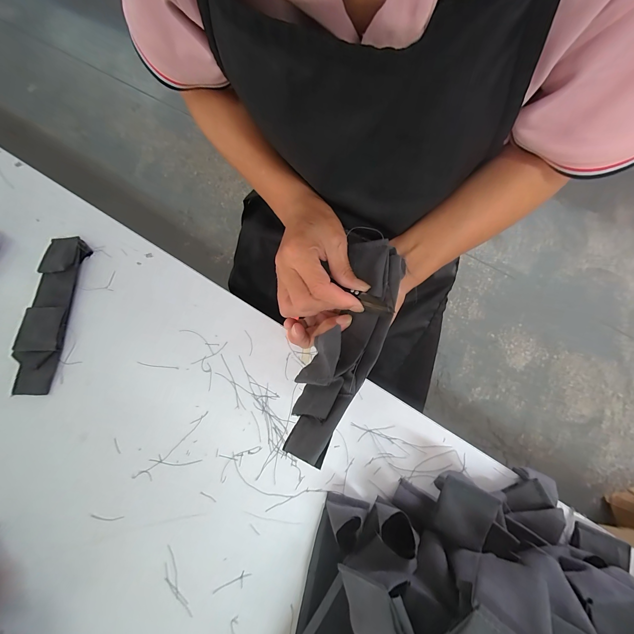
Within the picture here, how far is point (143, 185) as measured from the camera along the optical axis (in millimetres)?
1274

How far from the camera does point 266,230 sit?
39.3 centimetres

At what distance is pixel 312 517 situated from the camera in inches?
11.50

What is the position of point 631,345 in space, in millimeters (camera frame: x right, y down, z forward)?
(1321, 121, 1185)

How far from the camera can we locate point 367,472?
30.4 cm

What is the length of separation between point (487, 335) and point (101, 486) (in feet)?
4.16

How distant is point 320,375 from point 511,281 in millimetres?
1380

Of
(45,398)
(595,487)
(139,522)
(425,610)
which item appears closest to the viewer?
(425,610)

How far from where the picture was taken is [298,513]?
29.3 cm

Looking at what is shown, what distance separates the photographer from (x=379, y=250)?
247 mm

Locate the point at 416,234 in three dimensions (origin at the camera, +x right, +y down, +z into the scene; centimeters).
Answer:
(9.7, -8.0, 27.5)

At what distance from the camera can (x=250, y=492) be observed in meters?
0.30

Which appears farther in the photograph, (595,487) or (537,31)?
(595,487)

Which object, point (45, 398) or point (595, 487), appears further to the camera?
point (595, 487)

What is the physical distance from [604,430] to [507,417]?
1.222 feet

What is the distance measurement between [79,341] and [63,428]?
100 millimetres

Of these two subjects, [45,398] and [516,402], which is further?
[516,402]

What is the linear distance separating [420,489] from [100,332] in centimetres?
41.6

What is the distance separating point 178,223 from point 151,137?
18.98 inches

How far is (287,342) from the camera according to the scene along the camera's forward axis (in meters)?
0.34

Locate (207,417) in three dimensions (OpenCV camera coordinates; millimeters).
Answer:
(-124, 114, 321)

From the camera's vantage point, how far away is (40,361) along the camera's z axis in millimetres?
333

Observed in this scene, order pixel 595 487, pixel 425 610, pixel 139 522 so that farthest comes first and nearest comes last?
1. pixel 595 487
2. pixel 139 522
3. pixel 425 610
